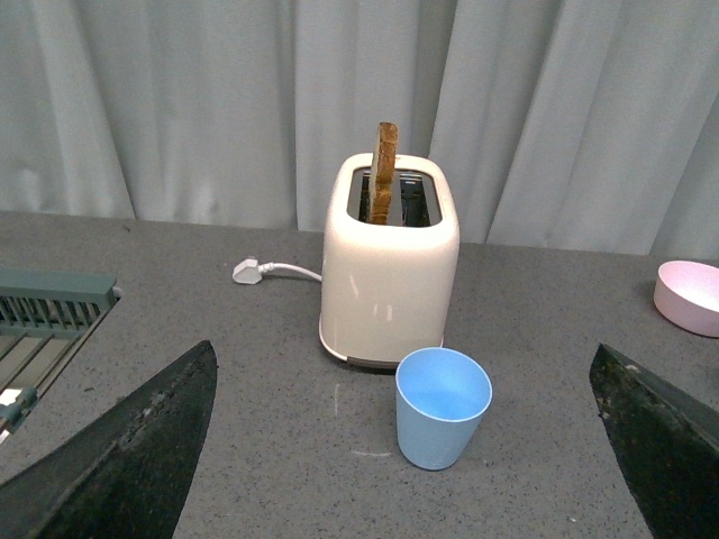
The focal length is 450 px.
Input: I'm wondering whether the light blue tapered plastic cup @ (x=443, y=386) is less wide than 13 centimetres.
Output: yes
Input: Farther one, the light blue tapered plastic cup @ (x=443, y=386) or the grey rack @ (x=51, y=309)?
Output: the grey rack
